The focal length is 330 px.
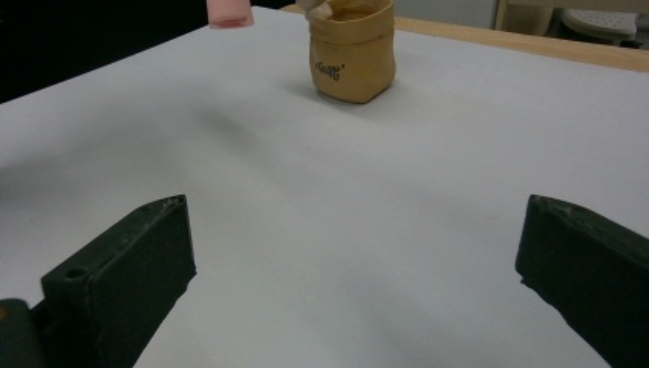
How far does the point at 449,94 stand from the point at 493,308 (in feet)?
0.684

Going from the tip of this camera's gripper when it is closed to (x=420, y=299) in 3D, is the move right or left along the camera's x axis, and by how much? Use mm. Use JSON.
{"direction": "right", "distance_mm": 40}

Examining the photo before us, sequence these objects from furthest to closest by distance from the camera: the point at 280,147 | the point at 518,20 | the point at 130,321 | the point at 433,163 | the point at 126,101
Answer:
the point at 518,20 > the point at 126,101 > the point at 280,147 > the point at 433,163 > the point at 130,321

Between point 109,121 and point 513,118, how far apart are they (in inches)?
16.46

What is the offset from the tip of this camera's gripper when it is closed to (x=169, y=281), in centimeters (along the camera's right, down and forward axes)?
(-4.6, 1.7, -3.4)

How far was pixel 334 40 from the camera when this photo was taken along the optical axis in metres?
0.283

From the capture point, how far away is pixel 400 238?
0.197m

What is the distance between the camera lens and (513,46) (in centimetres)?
40.1

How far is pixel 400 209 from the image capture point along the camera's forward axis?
0.213 metres

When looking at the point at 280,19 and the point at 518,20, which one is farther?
the point at 518,20

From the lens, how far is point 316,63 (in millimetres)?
318

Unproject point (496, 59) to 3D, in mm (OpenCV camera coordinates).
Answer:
(178, -129, 342)

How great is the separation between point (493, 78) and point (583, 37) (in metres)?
1.710

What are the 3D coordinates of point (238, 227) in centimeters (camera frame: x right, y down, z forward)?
(-5.8, 3.0, 22.6)

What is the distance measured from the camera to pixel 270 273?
19.4cm

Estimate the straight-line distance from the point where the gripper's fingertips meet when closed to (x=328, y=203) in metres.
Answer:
0.117

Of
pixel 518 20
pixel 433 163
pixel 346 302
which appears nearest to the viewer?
pixel 346 302

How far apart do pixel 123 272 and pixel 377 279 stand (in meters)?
0.139

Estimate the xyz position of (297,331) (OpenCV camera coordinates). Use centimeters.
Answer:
(-1.3, 7.4, 16.6)

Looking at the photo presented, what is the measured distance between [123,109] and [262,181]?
259mm

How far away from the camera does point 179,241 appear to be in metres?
0.083

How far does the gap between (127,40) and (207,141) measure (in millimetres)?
502

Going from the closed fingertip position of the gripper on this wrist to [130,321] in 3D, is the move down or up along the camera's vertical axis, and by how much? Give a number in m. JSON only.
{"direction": "down", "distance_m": 0.021}

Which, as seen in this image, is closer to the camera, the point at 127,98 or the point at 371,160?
the point at 371,160

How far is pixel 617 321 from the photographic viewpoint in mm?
65

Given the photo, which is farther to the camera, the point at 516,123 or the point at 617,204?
the point at 516,123

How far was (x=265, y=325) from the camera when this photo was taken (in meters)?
0.171
